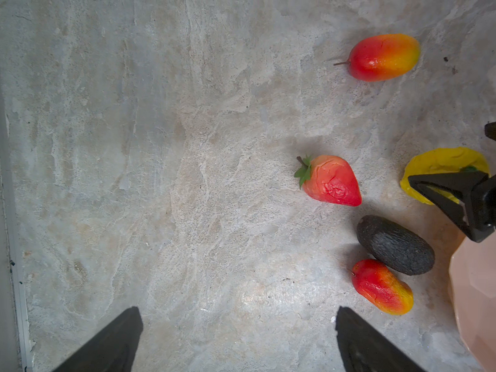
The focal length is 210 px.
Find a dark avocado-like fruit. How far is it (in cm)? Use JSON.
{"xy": [393, 243], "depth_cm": 24.2}
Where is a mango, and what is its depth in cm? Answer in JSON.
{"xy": [376, 283], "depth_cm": 24.4}
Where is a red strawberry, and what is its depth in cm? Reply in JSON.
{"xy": [328, 179], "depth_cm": 22.5}
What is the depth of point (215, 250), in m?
0.27
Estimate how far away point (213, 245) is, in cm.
27.2
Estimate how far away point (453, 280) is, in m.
0.24
